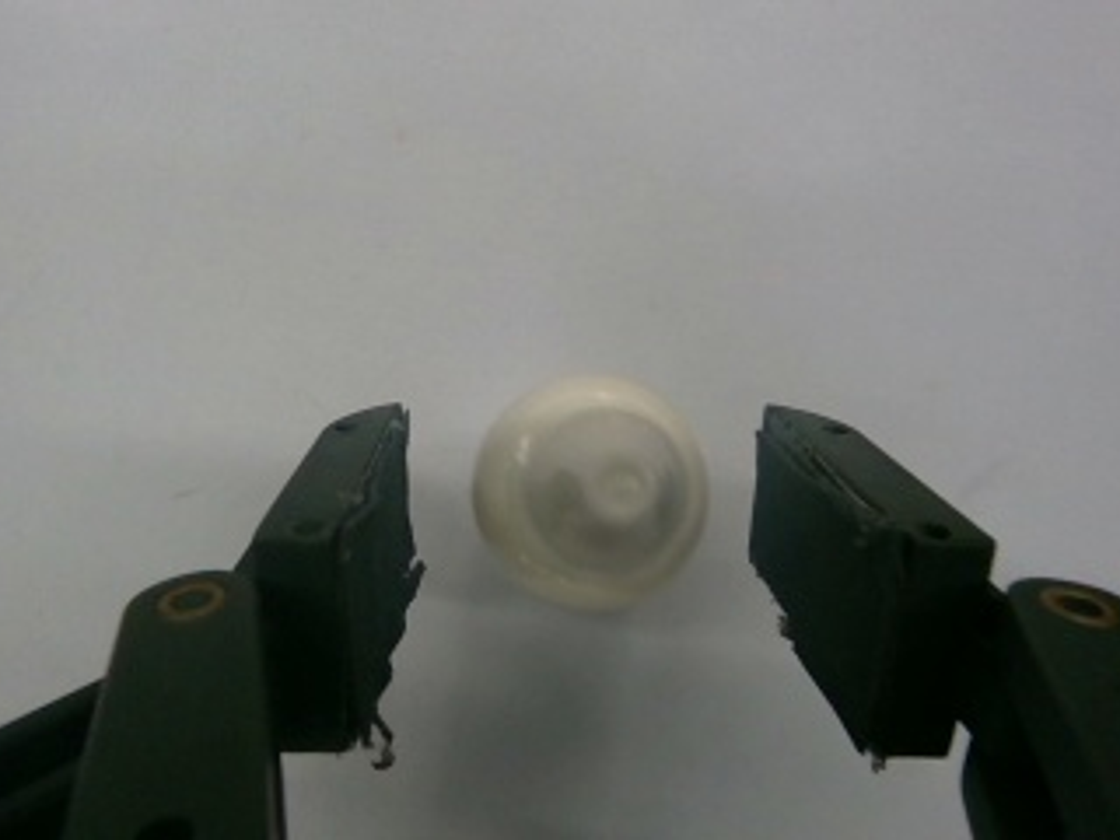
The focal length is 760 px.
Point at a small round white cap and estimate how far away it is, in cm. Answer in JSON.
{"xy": [593, 481], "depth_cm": 14.8}
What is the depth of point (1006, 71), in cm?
15.5
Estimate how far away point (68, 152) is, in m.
0.158
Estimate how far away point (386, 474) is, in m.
0.090
